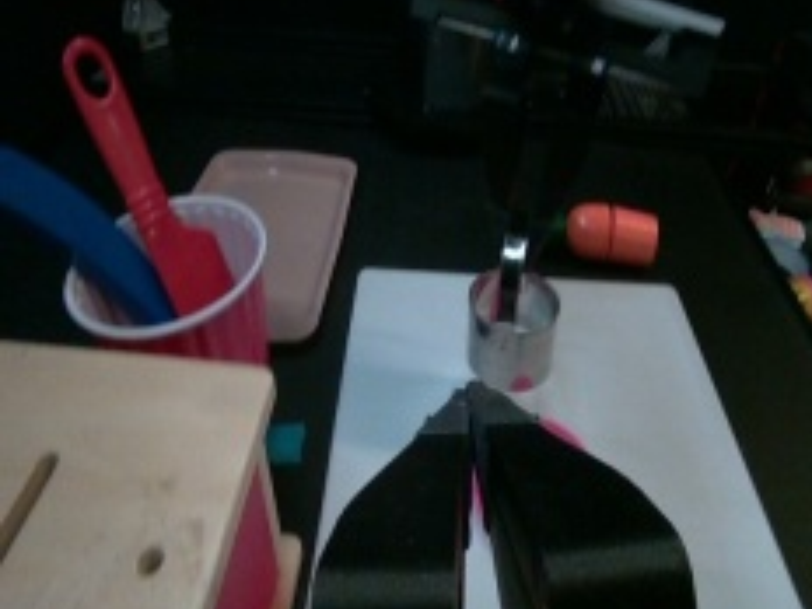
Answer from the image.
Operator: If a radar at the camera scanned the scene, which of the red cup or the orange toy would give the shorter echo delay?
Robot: the red cup
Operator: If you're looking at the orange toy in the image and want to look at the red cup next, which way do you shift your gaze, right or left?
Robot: left
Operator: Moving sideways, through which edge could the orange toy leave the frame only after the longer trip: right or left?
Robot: left
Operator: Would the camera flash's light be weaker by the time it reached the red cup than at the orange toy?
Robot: no
